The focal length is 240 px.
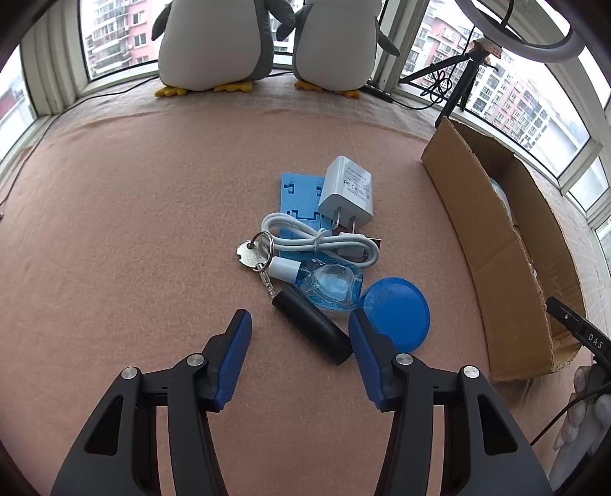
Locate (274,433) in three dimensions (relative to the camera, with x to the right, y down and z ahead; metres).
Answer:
(-0.014, 0.095, 0.097)

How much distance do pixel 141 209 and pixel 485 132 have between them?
661 mm

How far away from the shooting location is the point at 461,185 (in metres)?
0.17

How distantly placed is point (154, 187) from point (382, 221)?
7.33 inches

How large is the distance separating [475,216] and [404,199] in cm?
6.7

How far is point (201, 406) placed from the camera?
0.06 metres

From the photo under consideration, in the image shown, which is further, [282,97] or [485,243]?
[282,97]

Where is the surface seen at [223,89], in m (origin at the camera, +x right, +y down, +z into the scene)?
(-0.108, -0.229, 0.258)

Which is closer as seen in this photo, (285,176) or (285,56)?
(285,176)

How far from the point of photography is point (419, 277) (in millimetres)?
155

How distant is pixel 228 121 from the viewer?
0.701 feet

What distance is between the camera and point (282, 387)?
0.11 metres

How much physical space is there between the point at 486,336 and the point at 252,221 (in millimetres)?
204

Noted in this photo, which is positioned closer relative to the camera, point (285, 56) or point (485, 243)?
point (485, 243)

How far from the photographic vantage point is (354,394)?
0.369ft

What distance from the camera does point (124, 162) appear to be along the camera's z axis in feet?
0.56

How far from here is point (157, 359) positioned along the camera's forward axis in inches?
4.11
